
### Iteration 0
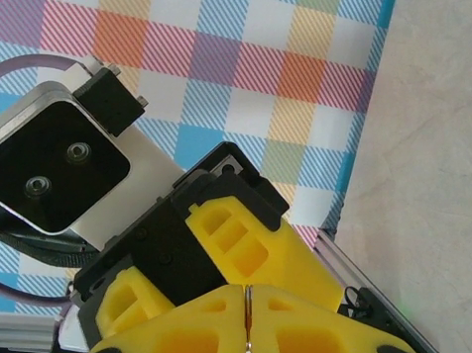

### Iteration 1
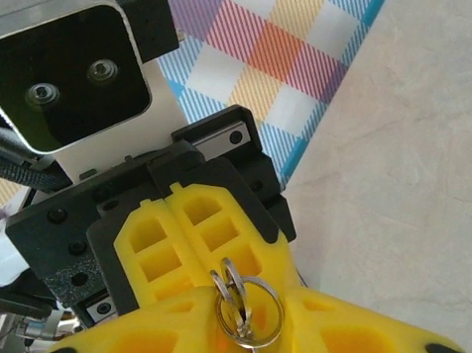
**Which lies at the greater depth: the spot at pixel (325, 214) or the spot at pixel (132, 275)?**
the spot at pixel (325, 214)

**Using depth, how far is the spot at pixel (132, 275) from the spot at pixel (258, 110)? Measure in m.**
about 0.685 meters

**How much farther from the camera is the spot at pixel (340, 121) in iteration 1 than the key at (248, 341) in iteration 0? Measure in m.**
0.603 meters

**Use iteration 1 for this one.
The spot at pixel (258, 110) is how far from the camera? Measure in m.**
about 0.773 meters

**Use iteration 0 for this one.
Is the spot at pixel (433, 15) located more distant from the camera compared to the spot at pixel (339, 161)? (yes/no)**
no

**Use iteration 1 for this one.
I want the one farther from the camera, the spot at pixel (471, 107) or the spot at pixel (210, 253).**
the spot at pixel (471, 107)

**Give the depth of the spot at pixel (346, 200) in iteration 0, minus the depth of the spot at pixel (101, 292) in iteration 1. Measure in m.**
0.595 meters

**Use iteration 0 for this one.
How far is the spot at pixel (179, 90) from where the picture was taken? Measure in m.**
about 0.730 meters

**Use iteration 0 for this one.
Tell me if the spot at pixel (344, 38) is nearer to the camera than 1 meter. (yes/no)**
yes

